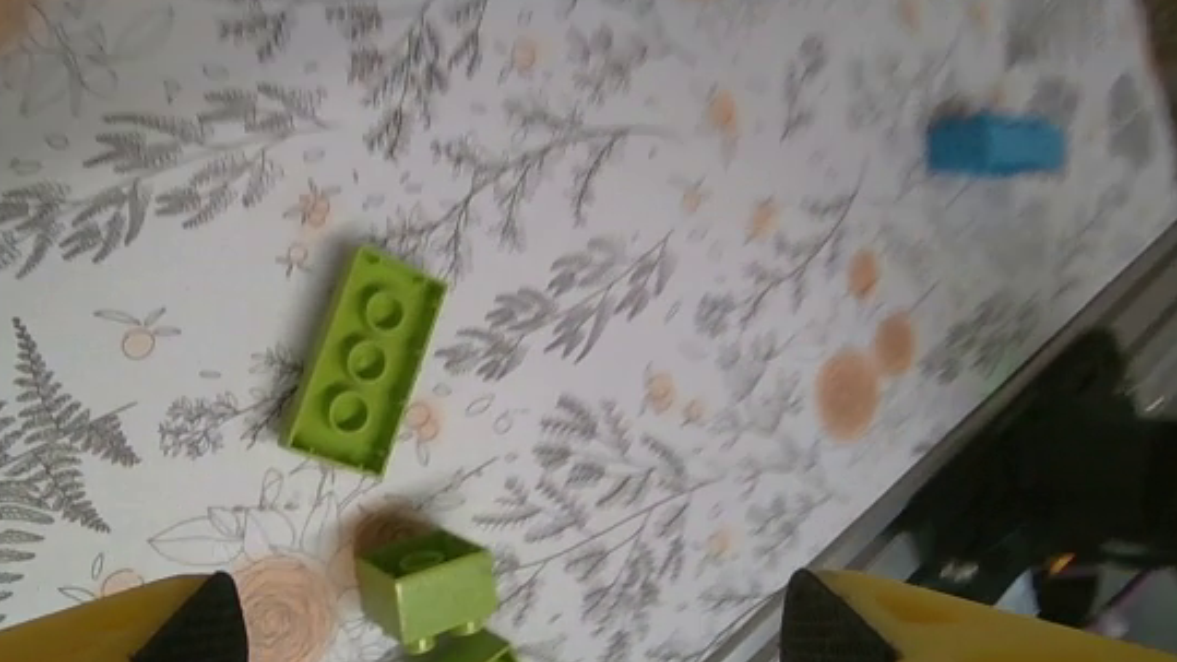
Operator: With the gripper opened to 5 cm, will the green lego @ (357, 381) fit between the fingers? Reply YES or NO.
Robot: YES
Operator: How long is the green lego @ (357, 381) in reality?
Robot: About 6.3 cm, I think.
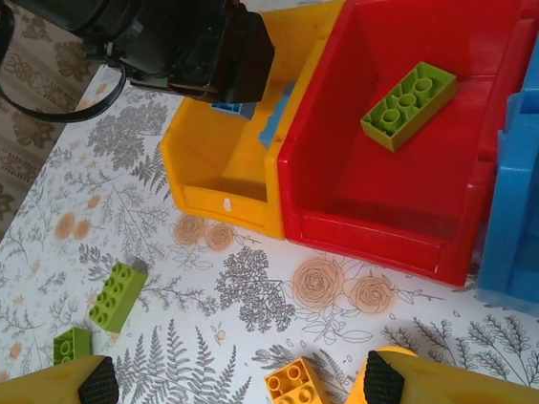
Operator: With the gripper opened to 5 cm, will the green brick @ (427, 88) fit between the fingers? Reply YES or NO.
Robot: YES
